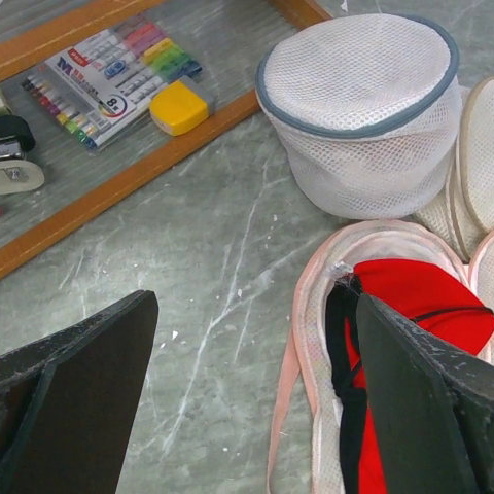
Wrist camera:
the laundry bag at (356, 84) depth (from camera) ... 36.5 cm.
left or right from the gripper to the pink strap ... Right.
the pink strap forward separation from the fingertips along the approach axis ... 7.7 cm.
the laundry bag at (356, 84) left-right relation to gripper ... Right.
